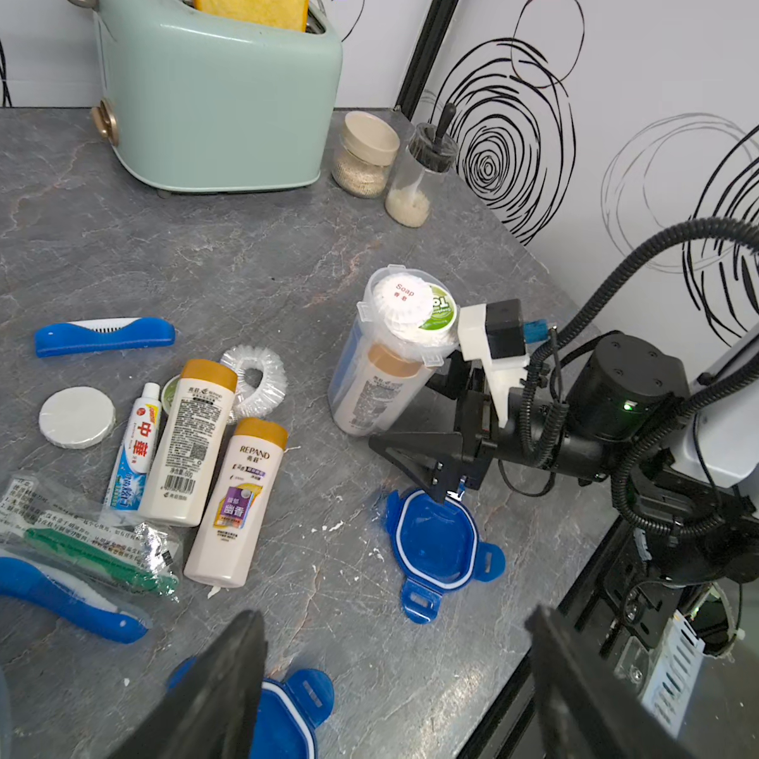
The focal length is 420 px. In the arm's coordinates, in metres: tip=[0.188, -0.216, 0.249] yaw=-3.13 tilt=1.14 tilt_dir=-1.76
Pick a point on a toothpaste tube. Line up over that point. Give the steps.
Toothpaste tube: at (127, 483)
Going straight down, the gripper lands at: (248, 684)
Error right in the image ~ -0.107 m
Error up in the image ~ 0.110 m
Image right, in the arm's axes = (cos(yaw), sin(yaw)) = (cos(-3.13), sin(-3.13)) = (-1.000, -0.012)
Image up, in the arm's axes = (-sin(yaw), cos(yaw)) = (0.012, -1.000)
Move = error right * image right + error up * image up = -0.107 * (-1.000, -0.012) + 0.110 * (0.012, -1.000) = (0.108, -0.109) m
Goal = tip + move = (0.188, -0.216) + (0.108, -0.109) = (0.296, -0.325) m
Distance to move = sqrt(0.108**2 + (-0.109)**2) = 0.153 m
Lined up before the move (within 0.02 m)? 0.153 >= 0.02, so no
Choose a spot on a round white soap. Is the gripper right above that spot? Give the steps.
Round white soap: at (76, 412)
Going straight down, the gripper lands at: (248, 684)
Error right in the image ~ -0.154 m
Error up in the image ~ 0.154 m
Image right, in the arm's axes = (cos(yaw), sin(yaw)) = (cos(-3.13), sin(-3.13)) = (-1.000, -0.012)
Image up, in the arm's axes = (-sin(yaw), cos(yaw)) = (0.012, -1.000)
Move = error right * image right + error up * image up = -0.154 * (-1.000, -0.012) + 0.154 * (0.012, -1.000) = (0.156, -0.152) m
Goal = tip + move = (0.188, -0.216) + (0.156, -0.152) = (0.344, -0.368) m
Distance to move = sqrt(0.156**2 + (-0.152)**2) = 0.218 m
Lined up (within 0.02 m)? 0.218 >= 0.02, so no
